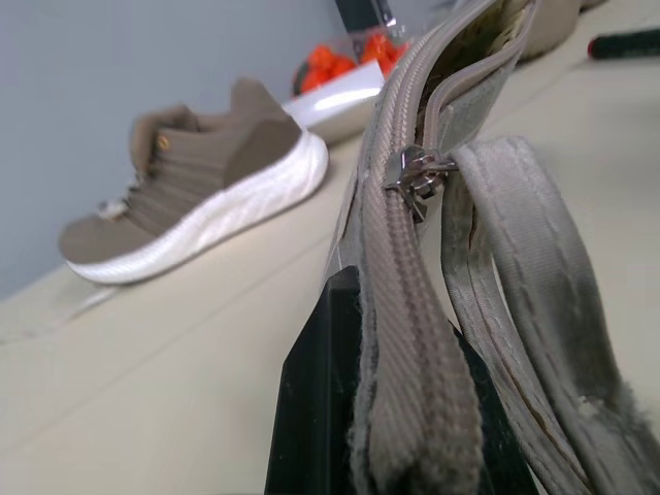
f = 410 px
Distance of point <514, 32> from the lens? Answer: about 131 millimetres
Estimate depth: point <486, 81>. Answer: about 118 millimetres
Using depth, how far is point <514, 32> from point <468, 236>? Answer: about 81 millimetres
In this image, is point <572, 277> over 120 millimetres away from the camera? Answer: no
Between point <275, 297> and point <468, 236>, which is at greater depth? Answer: point <275, 297>
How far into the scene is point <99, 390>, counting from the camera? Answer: about 238 millimetres
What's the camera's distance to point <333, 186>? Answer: about 357 millimetres
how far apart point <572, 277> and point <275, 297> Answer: about 193 millimetres
